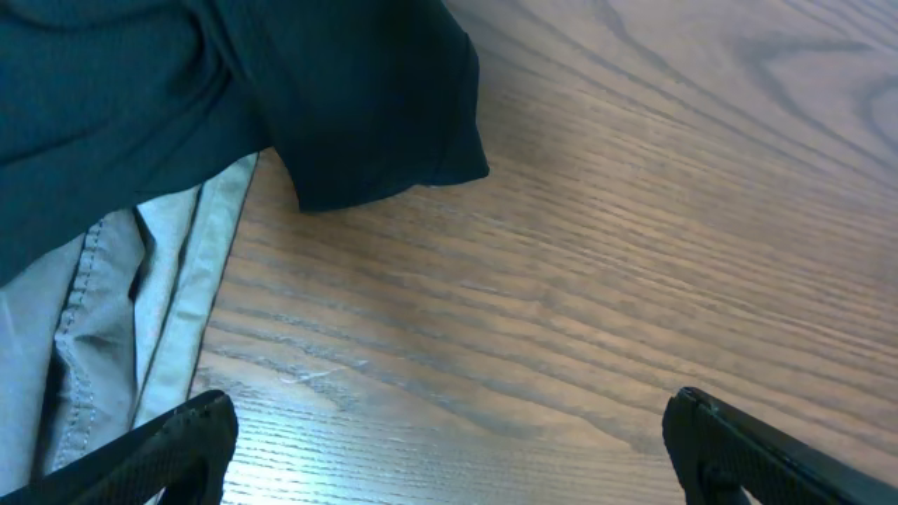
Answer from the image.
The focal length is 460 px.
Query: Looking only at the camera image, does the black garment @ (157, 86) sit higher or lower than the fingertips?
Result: higher
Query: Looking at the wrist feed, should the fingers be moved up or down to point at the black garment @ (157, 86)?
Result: up
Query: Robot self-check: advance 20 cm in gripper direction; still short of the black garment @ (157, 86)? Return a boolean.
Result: false
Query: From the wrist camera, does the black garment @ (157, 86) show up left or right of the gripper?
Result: left
